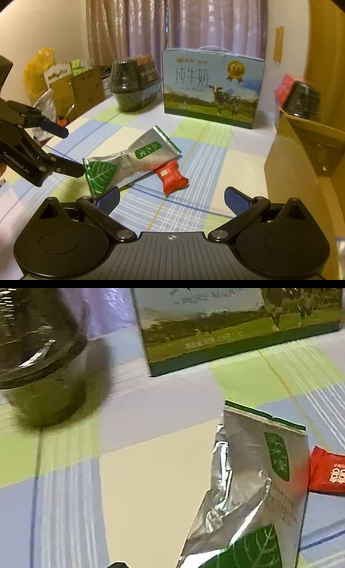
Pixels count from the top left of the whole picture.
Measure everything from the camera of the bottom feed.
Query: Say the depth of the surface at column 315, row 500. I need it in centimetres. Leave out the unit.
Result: 30.7
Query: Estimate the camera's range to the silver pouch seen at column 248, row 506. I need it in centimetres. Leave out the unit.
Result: 26.1
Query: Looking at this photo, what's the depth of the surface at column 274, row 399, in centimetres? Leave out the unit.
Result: 41.7
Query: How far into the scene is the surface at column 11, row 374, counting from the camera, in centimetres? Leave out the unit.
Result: 38.3
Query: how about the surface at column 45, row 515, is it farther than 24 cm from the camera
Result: Yes.
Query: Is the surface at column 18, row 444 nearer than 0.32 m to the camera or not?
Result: No.
